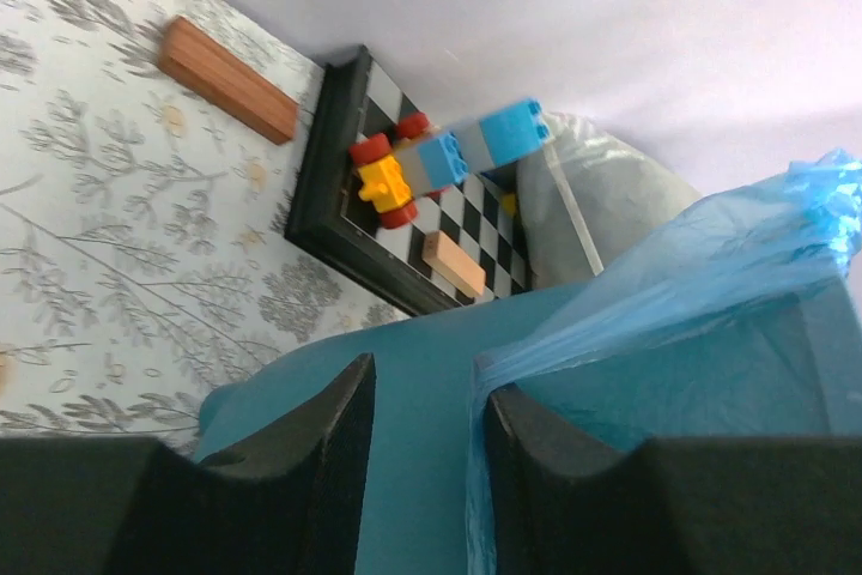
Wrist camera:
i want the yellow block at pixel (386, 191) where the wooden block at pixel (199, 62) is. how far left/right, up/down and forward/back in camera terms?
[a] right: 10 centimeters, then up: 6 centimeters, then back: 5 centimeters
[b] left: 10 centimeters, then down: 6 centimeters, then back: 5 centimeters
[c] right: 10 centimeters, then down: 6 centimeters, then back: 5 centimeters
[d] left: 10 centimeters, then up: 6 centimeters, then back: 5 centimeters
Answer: d
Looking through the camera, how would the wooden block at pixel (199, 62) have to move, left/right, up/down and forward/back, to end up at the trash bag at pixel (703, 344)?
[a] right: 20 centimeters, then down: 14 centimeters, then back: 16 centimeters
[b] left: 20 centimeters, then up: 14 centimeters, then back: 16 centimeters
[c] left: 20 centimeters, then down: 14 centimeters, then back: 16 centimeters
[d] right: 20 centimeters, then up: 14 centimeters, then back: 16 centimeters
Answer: a
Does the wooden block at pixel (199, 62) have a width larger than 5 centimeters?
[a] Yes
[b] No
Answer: b
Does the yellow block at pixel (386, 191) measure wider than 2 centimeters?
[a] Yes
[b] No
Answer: a
